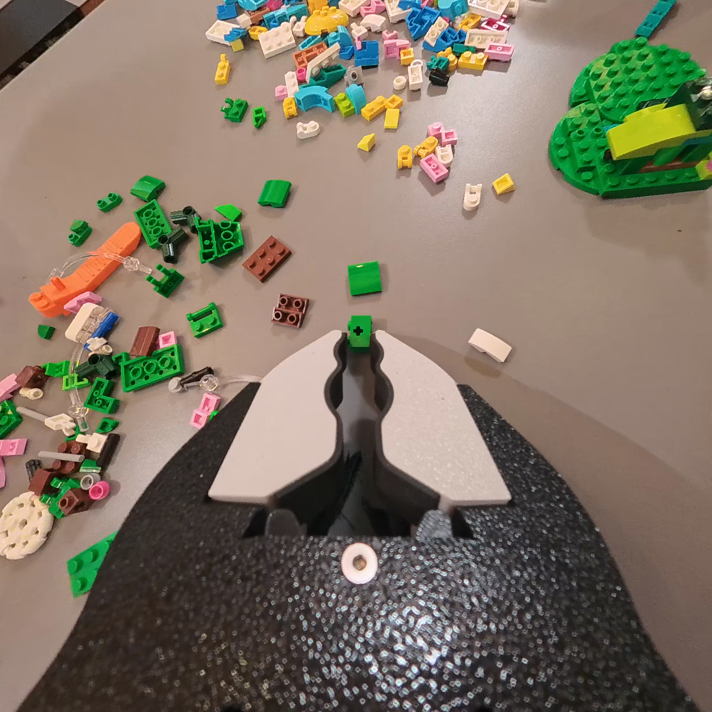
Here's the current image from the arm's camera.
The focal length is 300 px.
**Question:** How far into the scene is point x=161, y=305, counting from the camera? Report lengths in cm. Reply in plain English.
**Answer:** Point x=161, y=305 lies at roughly 17.1 centimeters from the camera.

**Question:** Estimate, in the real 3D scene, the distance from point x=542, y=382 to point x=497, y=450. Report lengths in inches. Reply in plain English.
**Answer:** Between point x=542, y=382 and point x=497, y=450, the distance is 2.9 inches.

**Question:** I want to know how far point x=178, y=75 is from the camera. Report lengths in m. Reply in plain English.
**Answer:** Point x=178, y=75 appears at a camera distance of 0.228 meters.

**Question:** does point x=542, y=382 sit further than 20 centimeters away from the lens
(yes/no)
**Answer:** no

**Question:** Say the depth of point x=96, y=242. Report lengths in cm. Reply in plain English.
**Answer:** Point x=96, y=242 lies at roughly 19.2 centimeters from the camera.

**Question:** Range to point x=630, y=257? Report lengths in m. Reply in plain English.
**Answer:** Point x=630, y=257 sits 0.140 meters from the camera.

